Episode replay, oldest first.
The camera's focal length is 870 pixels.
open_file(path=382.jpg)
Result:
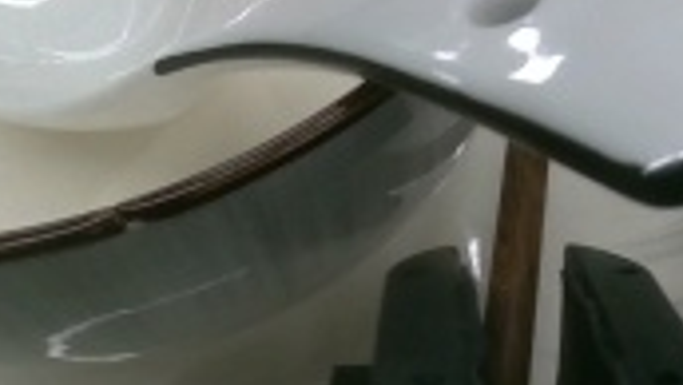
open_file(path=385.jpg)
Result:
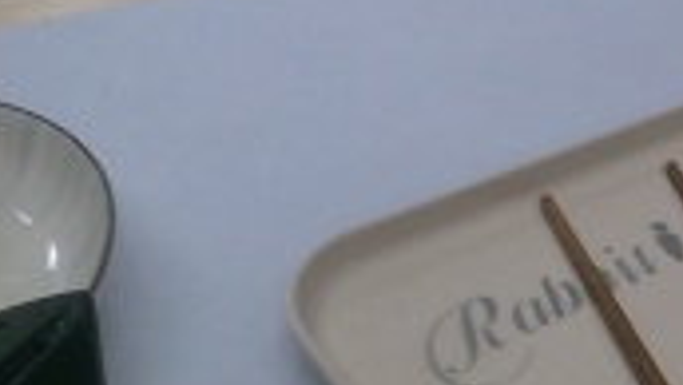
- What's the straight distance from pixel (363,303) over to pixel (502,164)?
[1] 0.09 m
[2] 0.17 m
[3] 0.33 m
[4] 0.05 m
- 1
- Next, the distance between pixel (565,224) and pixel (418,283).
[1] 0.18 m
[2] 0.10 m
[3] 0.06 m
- 3
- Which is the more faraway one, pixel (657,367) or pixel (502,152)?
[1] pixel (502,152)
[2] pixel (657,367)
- 1
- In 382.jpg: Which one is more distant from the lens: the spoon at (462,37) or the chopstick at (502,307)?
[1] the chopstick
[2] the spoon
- 1
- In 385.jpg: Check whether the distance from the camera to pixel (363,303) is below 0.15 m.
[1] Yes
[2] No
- 2
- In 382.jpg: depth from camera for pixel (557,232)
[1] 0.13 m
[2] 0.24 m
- 1
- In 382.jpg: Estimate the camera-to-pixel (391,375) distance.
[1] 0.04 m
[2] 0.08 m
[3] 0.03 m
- 2
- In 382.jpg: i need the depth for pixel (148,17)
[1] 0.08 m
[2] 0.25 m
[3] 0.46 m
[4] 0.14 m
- 4
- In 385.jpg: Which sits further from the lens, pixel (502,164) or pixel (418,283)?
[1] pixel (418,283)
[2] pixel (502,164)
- 2
